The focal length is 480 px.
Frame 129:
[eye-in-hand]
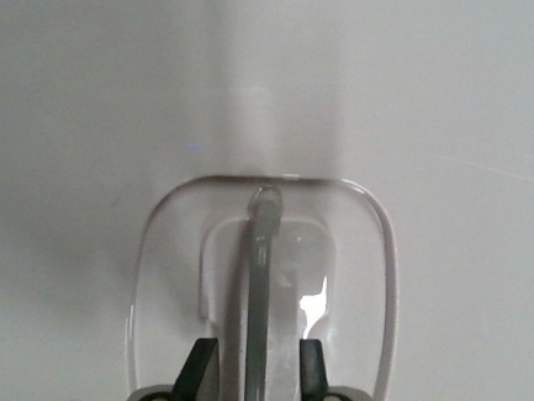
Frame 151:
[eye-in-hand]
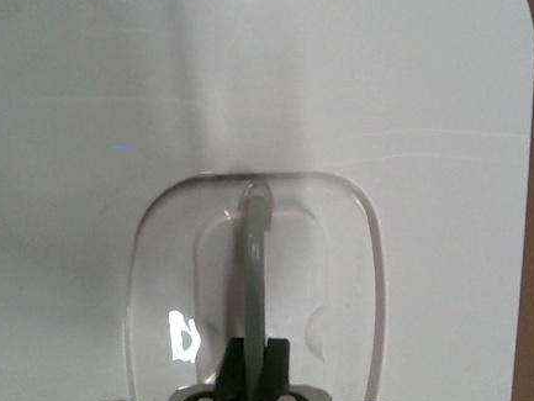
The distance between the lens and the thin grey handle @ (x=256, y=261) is 17.6 cm.
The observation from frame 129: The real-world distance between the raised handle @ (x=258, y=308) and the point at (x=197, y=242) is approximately 3.9 cm.
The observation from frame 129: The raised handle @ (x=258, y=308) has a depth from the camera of 20.5 cm.
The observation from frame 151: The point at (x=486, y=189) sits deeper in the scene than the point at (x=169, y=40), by 4.7 cm.
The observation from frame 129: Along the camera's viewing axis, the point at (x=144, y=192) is 20.3 cm out.
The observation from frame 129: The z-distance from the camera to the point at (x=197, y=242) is 20.8 cm.
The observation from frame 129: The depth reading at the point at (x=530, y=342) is 23.8 cm.
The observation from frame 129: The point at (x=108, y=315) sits 20.8 cm from the camera.
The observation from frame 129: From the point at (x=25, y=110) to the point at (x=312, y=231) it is 12.7 cm.
